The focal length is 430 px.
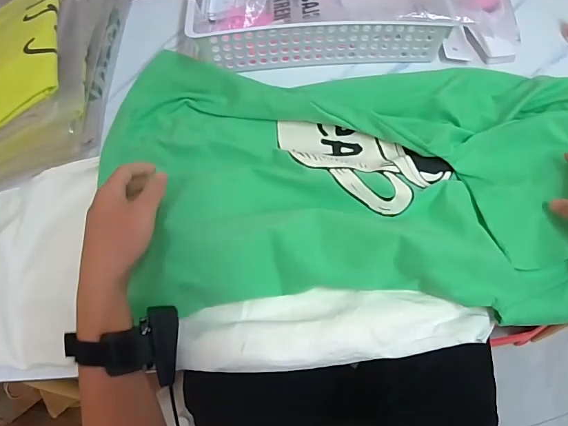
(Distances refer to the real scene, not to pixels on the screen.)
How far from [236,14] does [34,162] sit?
13.09 inches

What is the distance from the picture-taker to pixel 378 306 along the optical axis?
383mm

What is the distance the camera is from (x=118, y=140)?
0.484 metres

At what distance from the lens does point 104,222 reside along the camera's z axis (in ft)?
1.125

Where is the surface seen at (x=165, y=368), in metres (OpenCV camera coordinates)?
(-0.108, 0.133, 0.349)

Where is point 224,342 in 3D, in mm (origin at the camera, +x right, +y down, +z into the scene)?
(-56, 115, 371)

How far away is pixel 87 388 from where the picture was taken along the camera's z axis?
302mm

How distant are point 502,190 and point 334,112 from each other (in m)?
0.203

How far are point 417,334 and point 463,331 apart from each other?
4.4cm

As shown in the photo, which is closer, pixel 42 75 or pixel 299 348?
pixel 299 348

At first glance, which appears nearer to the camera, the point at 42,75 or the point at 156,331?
the point at 156,331

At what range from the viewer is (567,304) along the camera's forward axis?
36.6cm

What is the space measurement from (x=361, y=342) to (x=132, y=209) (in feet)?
0.774

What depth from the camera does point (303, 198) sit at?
0.421 m

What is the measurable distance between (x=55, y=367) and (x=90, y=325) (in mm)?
130

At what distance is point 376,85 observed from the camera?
496 mm

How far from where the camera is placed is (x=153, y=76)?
0.527m

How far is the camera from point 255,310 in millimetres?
394

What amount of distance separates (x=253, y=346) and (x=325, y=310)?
7.4cm

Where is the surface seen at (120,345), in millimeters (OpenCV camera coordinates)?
(-134, 100, 312)
